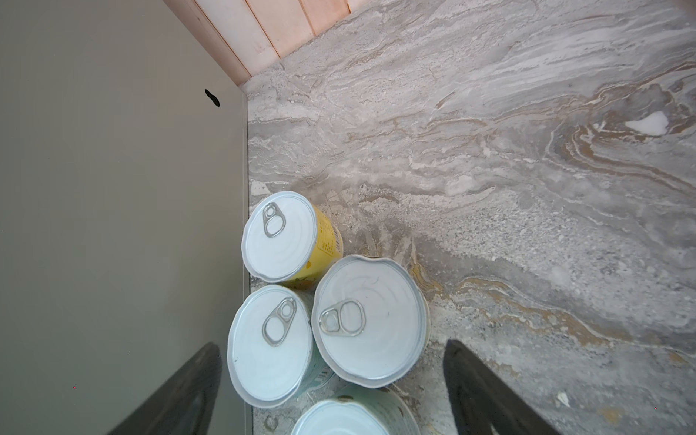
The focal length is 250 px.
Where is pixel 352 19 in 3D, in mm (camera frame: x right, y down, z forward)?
(5, -276, 367)

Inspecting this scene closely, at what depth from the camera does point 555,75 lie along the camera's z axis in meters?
0.236

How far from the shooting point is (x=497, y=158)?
229 mm

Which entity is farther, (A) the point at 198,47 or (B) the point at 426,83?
(A) the point at 198,47

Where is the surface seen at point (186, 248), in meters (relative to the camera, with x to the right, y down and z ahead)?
(-0.140, 0.025, 0.205)

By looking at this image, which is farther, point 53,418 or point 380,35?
point 380,35

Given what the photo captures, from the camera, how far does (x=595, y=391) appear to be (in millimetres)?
164

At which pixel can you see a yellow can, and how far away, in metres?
(283, 234), 0.206 metres

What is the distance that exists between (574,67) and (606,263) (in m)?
0.162

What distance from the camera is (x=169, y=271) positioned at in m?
0.183

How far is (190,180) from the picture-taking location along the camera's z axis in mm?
232

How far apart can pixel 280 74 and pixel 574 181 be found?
0.383m

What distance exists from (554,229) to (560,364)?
0.086m

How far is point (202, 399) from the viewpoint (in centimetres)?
7.7

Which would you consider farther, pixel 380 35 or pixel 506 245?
pixel 380 35

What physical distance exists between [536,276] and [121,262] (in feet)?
0.946

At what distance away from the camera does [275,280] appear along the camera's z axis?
0.192m

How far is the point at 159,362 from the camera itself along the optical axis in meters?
0.157
